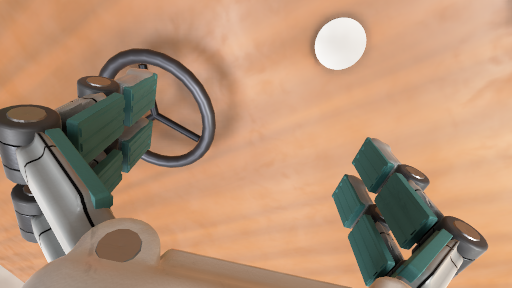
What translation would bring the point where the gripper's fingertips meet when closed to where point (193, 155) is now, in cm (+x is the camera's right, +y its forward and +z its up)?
(-6.8, 12.3, -1.4)

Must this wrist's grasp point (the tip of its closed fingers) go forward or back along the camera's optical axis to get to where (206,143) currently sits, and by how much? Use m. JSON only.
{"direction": "forward", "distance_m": 0.111}

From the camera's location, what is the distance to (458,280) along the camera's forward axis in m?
0.345

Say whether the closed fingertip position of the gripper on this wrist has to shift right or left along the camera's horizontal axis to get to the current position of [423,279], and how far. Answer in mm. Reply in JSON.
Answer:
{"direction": "right", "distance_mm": 46}

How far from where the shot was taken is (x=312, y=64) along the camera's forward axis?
24.3cm

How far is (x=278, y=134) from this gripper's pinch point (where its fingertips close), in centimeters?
14.4

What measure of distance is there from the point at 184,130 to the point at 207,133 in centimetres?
2.8

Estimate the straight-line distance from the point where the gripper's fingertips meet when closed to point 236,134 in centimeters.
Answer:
15.5

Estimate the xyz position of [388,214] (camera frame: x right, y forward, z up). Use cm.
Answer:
(5.9, 11.1, -3.1)

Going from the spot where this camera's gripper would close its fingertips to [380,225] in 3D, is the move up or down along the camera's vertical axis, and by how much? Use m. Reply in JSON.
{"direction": "down", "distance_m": 0.042}

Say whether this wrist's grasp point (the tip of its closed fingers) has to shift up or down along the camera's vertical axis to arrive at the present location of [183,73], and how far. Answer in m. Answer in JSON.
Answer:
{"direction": "up", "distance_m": 0.063}

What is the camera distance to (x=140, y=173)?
37.2cm

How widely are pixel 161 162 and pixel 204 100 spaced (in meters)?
0.101

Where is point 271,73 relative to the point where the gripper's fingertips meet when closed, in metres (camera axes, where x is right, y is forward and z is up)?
(0.016, 0.107, 0.071)

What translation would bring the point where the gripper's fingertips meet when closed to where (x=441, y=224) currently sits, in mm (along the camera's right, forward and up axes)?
(68, -58, -31)

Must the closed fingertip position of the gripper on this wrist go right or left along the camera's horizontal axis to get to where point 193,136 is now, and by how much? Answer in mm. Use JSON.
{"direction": "left", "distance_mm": 66}

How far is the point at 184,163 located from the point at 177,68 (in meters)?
0.106

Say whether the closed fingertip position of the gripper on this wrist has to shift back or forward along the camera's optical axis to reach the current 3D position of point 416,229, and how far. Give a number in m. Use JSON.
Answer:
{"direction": "back", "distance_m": 0.053}

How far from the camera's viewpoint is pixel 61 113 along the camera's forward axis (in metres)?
0.081

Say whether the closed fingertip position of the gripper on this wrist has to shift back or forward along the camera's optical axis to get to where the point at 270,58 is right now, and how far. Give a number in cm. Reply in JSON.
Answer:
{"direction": "forward", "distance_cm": 10.0}
